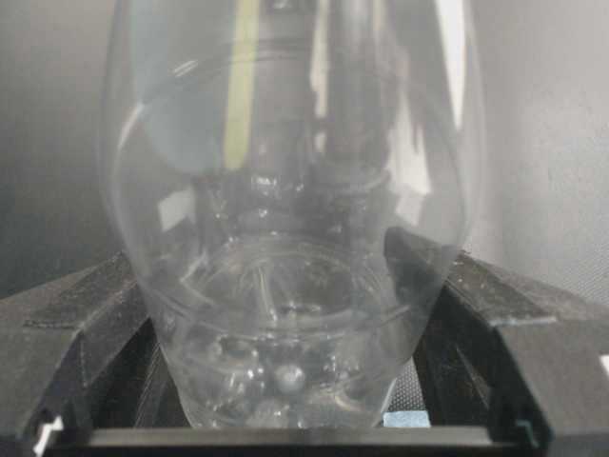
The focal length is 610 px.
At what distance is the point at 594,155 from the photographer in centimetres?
15.7

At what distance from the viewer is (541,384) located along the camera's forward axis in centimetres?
6.3

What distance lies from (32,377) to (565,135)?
0.144 m

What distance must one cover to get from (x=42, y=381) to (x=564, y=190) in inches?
5.21

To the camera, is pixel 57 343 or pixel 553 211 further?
pixel 553 211

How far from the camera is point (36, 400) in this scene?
6.2 centimetres

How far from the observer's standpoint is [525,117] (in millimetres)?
162

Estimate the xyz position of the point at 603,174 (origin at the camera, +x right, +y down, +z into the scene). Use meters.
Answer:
(0.080, -0.013, 0.155)

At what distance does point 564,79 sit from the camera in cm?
16.8

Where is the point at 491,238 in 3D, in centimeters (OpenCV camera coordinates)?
(4.8, 0.3, 14.6)

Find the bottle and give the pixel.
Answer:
(286, 239)

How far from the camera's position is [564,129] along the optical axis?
0.161 metres

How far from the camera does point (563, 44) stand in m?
0.174

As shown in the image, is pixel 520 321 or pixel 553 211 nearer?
pixel 520 321

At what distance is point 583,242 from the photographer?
0.478 feet

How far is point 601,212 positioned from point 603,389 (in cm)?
10.0
